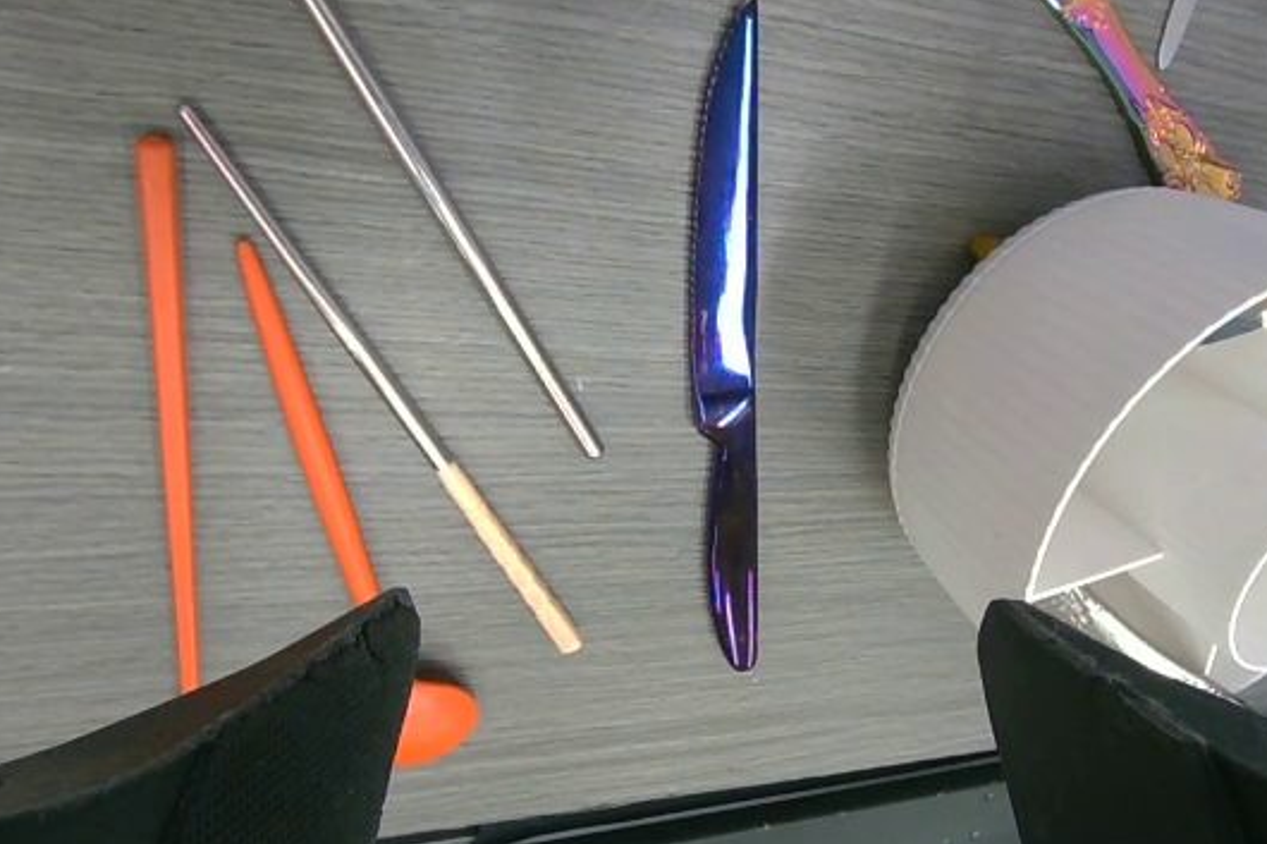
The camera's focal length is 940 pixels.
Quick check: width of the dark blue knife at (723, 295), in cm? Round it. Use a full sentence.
The physical width of the dark blue knife at (723, 295) comes out to 2cm.
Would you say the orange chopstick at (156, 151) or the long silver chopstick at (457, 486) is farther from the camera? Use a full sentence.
Comparing the orange chopstick at (156, 151) with the long silver chopstick at (457, 486), the object at greater depth is the long silver chopstick.
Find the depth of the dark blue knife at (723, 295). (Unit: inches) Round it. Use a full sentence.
The dark blue knife at (723, 295) is at a depth of 10in.
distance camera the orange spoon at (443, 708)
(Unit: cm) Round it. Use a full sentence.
The orange spoon at (443, 708) has a depth from the camera of 29cm.
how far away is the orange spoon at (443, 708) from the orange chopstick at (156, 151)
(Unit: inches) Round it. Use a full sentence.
From the orange chopstick at (156, 151) to the orange spoon at (443, 708) it is 7in.
